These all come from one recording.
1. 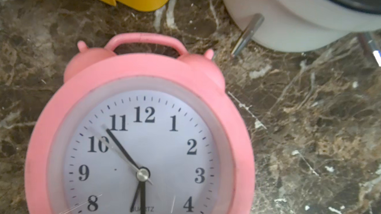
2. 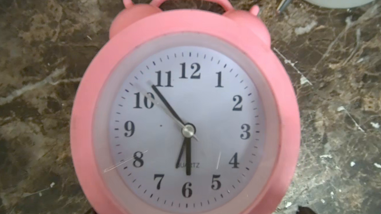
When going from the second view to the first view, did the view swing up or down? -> Up.
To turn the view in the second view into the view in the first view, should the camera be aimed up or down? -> Up.
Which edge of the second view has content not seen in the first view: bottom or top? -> Bottom.
